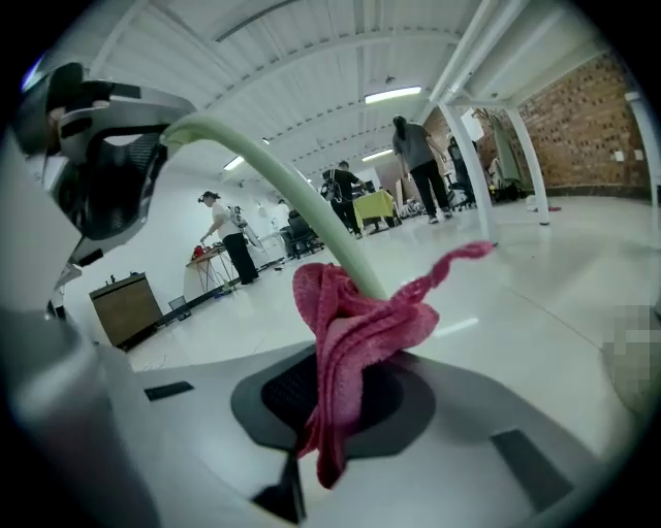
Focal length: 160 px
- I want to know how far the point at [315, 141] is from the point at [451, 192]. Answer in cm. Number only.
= 369.7
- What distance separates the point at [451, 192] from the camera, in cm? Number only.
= 271.7
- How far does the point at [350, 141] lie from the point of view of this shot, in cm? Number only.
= 416.5
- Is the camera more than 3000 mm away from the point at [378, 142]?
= yes
